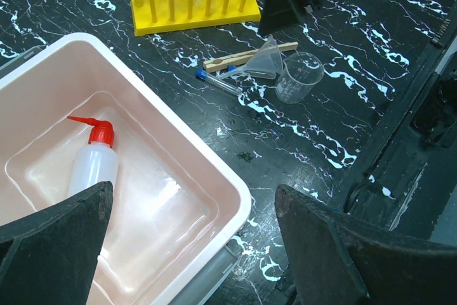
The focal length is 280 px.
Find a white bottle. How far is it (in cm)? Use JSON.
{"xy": [96, 160], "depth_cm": 38.1}
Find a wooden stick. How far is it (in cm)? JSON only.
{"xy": [236, 60], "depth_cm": 47.4}
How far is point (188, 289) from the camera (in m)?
0.253
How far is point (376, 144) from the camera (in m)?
0.456
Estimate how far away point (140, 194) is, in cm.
40.7
